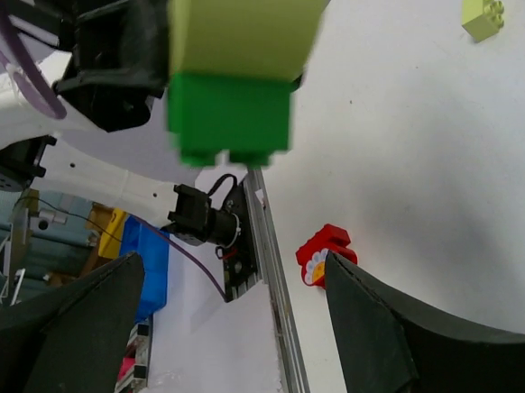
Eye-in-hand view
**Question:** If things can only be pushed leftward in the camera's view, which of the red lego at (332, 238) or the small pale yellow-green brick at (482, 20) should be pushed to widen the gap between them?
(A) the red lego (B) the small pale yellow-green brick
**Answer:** A

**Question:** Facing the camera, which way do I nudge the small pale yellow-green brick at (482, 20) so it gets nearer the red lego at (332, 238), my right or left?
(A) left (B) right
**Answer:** B

